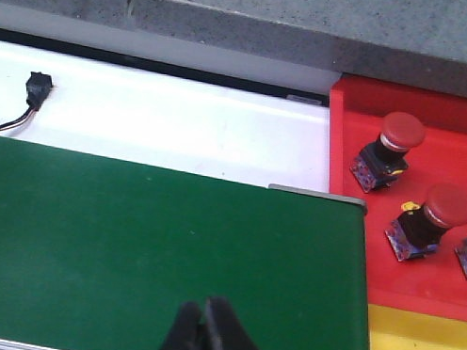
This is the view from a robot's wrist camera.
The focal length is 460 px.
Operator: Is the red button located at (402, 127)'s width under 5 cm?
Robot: yep
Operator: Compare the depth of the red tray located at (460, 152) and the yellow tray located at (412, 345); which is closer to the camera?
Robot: the yellow tray
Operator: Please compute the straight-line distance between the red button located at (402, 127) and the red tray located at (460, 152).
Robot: 14.1 cm
